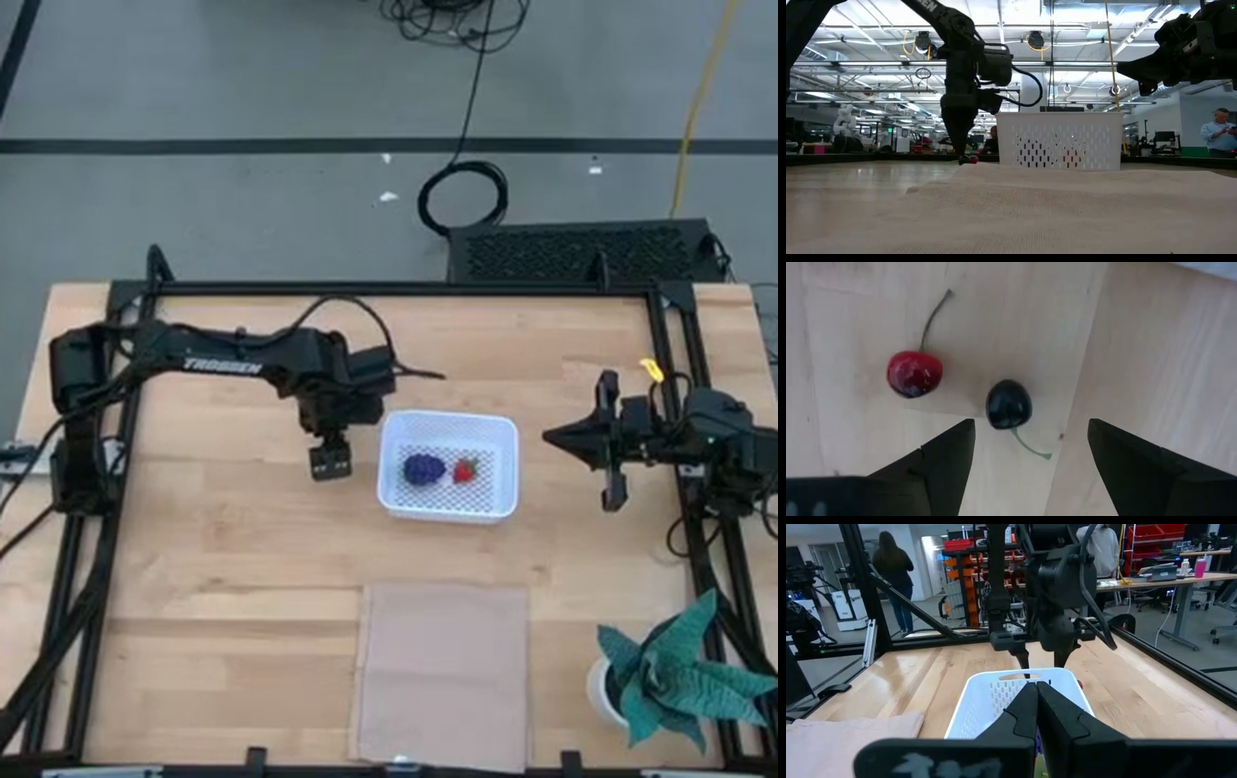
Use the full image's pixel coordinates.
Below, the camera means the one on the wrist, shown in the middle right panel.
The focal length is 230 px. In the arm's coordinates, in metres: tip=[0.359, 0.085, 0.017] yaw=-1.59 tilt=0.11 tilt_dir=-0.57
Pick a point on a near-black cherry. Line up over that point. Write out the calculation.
Near-black cherry: pixel (1007, 404)
Where the gripper would land: (1032, 424)
Error right in the image: about -0.012 m
Error up in the image: about 0.013 m
Image right, in the arm's axes = (cos(yaw), sin(yaw)) = (cos(-1.59), sin(-1.59)) = (-0.019, -1.000)
Image up, in the arm's axes = (-sin(yaw), cos(yaw)) = (1.000, -0.019)
Move = error right * image right + error up * image up = -0.012 * (-0.019, -1.000) + 0.013 * (1.000, -0.019) = (0.013, 0.012) m
New position = tip + move = (0.359, 0.085) + (0.013, 0.012) = (0.372, 0.097) m
Length of the move = sqrt(0.013^2 + 0.012^2) = 0.018 m
Lined up to begin with (within 0.02 m)? 0.018 < 0.02, so yes
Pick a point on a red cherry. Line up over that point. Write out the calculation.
Red cherry: pixel (914, 373)
Where the gripper would land: (1032, 424)
Error right in the image: about -0.056 m
Error up in the image: about 0.028 m
Image right, in the arm's axes = (cos(yaw), sin(yaw)) = (cos(-1.59), sin(-1.59)) = (-0.019, -1.000)
Image up, in the arm's axes = (-sin(yaw), cos(yaw)) = (1.000, -0.019)
Move = error right * image right + error up * image up = -0.056 * (-0.019, -1.000) + 0.028 * (1.000, -0.019) = (0.029, 0.055) m
New position = tip + move = (0.359, 0.085) + (0.029, 0.055) = (0.388, 0.140) m
Length of the move = sqrt(0.029^2 + 0.055^2) = 0.062 m
Lined up to begin with (within 0.02 m)? 0.062 >= 0.02, so no
